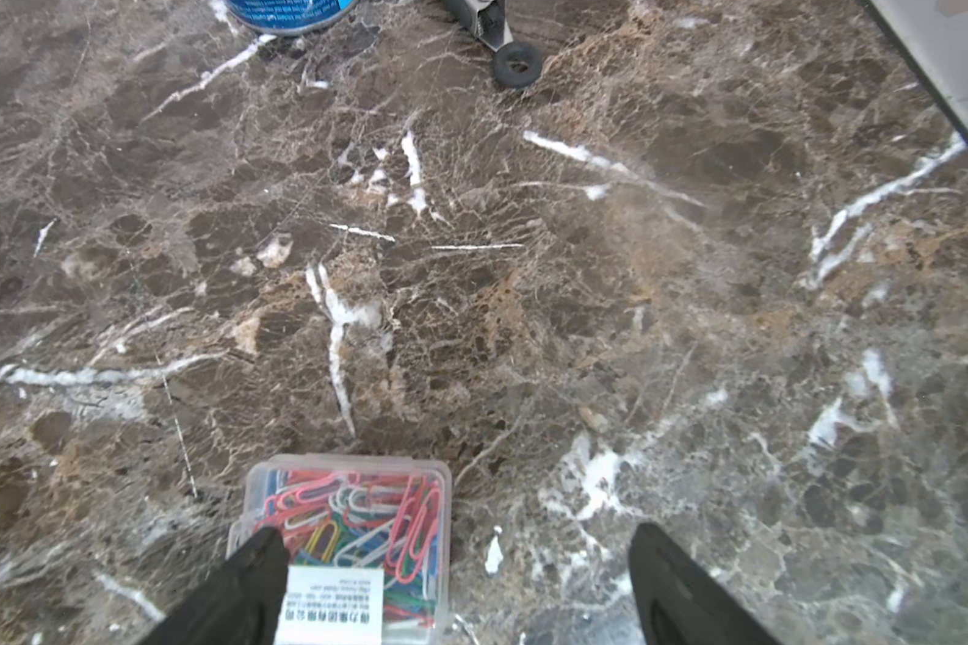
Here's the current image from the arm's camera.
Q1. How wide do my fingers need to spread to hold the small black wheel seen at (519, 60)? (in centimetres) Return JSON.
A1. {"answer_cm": 2.3}

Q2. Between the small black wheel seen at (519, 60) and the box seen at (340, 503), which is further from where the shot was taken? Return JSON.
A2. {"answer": "small black wheel"}

